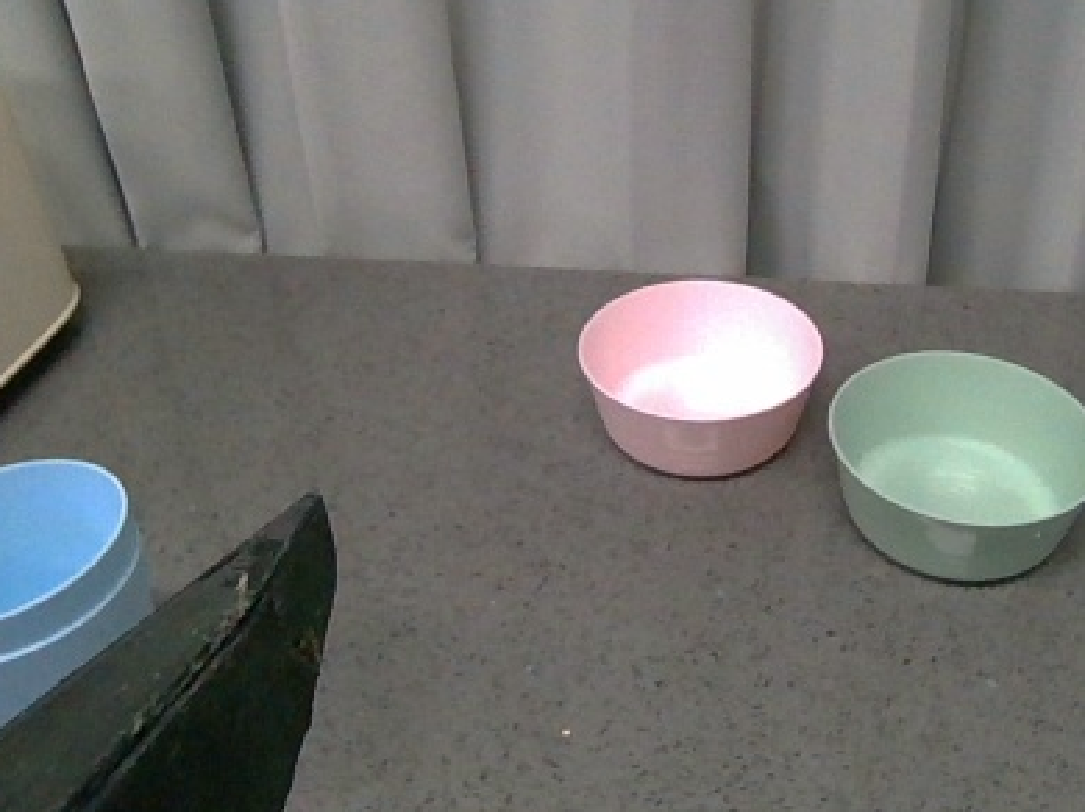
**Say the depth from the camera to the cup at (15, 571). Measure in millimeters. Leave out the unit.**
386

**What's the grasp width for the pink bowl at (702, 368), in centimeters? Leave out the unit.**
11

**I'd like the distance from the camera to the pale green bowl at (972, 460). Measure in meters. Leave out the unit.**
0.53

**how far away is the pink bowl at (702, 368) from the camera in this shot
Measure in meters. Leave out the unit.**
0.60

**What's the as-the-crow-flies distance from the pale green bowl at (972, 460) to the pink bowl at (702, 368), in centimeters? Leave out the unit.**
15

